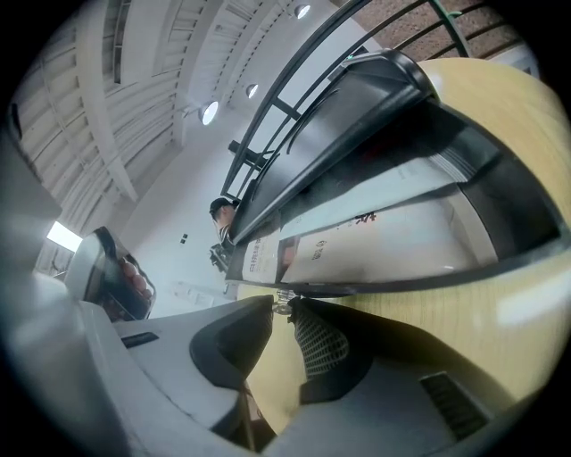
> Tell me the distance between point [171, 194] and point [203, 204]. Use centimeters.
108.6 cm
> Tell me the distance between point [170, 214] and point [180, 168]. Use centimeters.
172.6 cm
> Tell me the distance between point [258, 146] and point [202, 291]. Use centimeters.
658.4 cm
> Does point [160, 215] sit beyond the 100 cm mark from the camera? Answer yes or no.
Yes
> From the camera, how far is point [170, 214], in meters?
3.310 m
